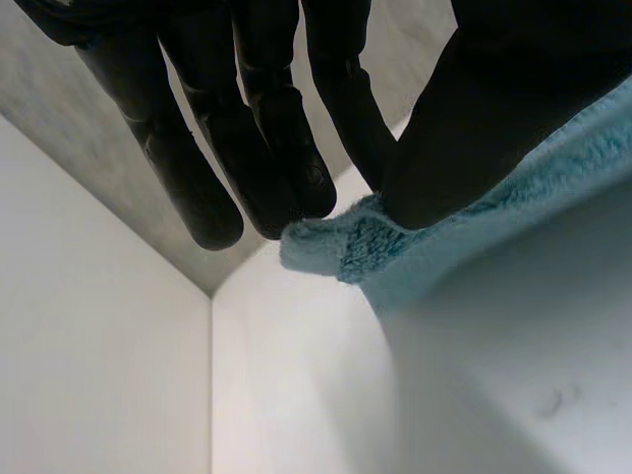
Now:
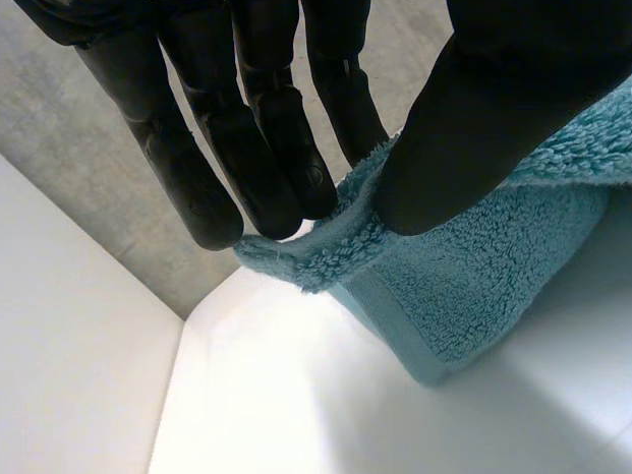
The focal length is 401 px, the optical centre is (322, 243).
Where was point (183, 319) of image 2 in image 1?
[210, 297]
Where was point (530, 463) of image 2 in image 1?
[487, 377]
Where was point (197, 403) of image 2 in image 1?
[241, 361]
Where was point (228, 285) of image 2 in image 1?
[247, 265]
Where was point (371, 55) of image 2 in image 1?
[370, 61]
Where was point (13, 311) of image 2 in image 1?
[92, 293]
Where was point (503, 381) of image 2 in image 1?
[474, 333]
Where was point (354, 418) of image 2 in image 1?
[375, 362]
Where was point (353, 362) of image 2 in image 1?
[370, 325]
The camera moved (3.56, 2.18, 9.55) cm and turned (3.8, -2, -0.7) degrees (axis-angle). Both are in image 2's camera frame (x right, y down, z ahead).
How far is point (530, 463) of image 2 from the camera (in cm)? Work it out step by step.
Match in image 1: (487, 377)
Lens distortion: small
Without the rotation = (487, 377) rotated by (-3.8, 2, 0.7) degrees = (506, 412)
Shift in y = 412 - 463 = -51 px
Pixels from centre = 412 - 243 = 169 px
Depth = (focal length × move down - pixels from centre × move ahead) / shift = (401 × 2.18 - 169 × 9.55) / (-51) = (874.18 - 1613.95) / (-51) = -739.77 / (-51) = 14.5 cm
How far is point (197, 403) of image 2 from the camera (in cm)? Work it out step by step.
Match in image 1: (241, 361)
Lens distortion: small
Without the rotation = (241, 361) rotated by (-3.8, 2, 0.7) degrees = (252, 389)
Shift in x = 252 - 197 = 55 px
Pixels from centre = 252 - 322 = -70 px
Depth = (focal length × move right - pixels from centre × move ahead) / shift = (401 × 3.56 - (-70) × 9.55) / 55 = (1427.56 - (-668.5)) / 55 = 2096.06 / 55 = 38.1 cm
